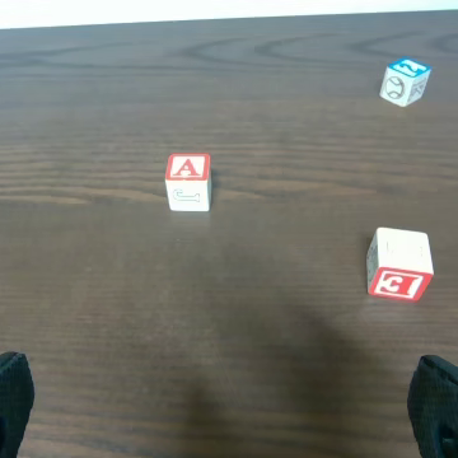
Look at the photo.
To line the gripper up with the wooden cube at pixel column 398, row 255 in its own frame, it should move 10.5 cm right and 4.6 cm down.
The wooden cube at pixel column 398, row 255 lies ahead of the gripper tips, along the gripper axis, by 13.7 cm.
